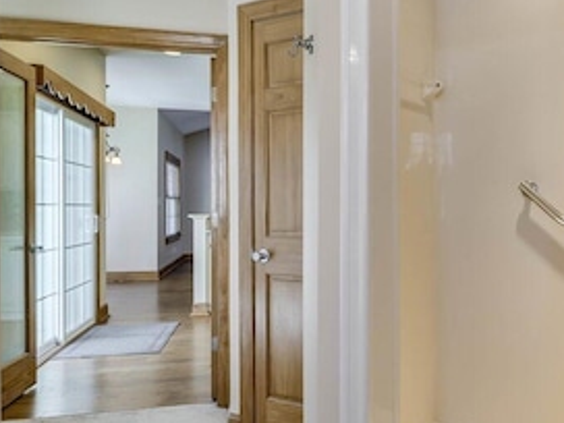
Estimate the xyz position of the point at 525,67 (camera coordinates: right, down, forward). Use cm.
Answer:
(103, -62, 220)

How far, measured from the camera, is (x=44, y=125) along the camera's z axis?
16.1 ft

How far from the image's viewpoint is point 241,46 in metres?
2.90

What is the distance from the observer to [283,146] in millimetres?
2713

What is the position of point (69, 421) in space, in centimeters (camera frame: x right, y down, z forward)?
(-105, 112, 331)

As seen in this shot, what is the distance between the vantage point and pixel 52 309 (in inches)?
199

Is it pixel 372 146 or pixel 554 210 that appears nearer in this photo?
pixel 372 146

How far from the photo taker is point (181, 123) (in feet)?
36.9

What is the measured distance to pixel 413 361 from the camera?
238 cm

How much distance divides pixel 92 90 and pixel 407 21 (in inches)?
167

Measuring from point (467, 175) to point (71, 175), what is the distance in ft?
13.3

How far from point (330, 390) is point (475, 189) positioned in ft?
3.88

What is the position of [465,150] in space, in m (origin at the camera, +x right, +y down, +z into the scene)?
(0.83, -0.28, 2.39)

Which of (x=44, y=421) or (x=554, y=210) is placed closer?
(x=554, y=210)

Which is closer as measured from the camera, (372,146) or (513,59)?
(372,146)

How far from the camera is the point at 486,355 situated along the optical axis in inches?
92.8

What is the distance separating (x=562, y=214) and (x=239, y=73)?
1700 mm

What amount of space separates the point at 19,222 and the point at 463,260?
278cm

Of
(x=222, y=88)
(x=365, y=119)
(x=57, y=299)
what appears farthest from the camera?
(x=57, y=299)

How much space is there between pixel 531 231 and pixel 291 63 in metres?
1.36

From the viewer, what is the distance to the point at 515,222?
225 cm

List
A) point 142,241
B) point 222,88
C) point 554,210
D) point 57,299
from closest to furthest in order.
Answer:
point 554,210 → point 222,88 → point 57,299 → point 142,241

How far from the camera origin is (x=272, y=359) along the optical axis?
2.75m
